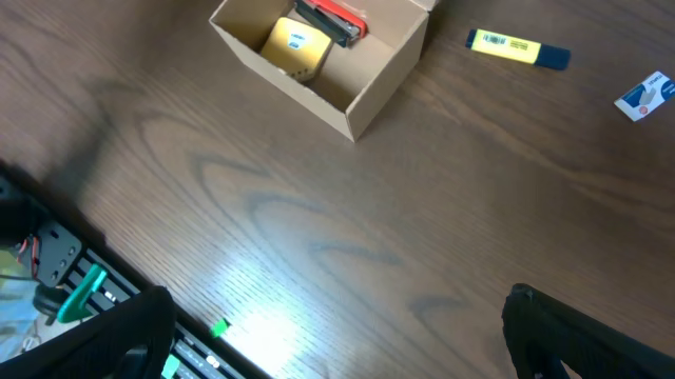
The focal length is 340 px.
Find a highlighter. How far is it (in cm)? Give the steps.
Location: (496, 43)
Opposite edges: (468, 37), (569, 61)
Span in the image = √((569 − 468)² + (61 − 37)²) = 104 px
Actual span ≈ 11.7 cm
Depth = focal length × actual span ÷ span in the image = 340 × 11.7 ÷ 104 = 38.2 cm
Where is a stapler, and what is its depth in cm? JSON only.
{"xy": [331, 19], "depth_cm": 43.1}
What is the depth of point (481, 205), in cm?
39.8
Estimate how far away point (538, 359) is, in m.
0.080
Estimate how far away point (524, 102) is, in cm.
40.8
